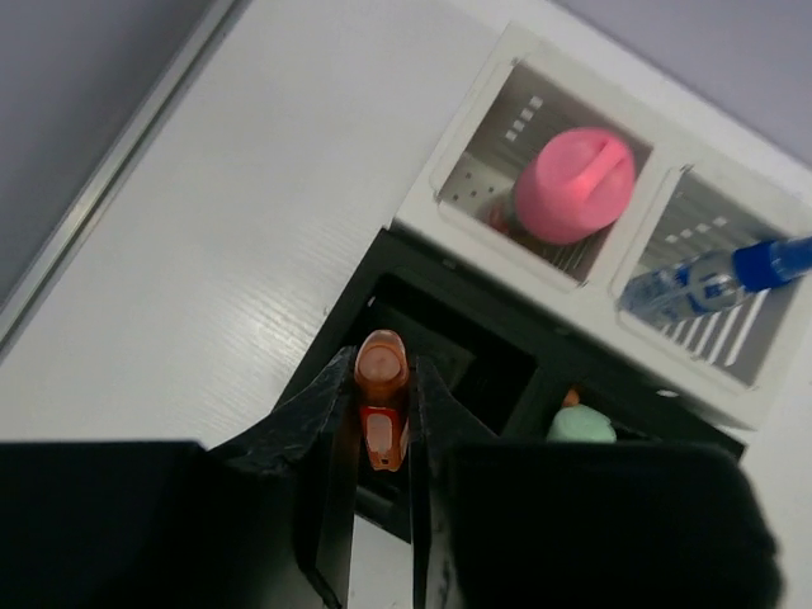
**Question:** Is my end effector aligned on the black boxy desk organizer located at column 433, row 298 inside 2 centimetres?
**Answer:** Nope

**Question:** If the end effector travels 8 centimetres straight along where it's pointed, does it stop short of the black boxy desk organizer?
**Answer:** Nope

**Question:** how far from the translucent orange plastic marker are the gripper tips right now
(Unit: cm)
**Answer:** 3.2

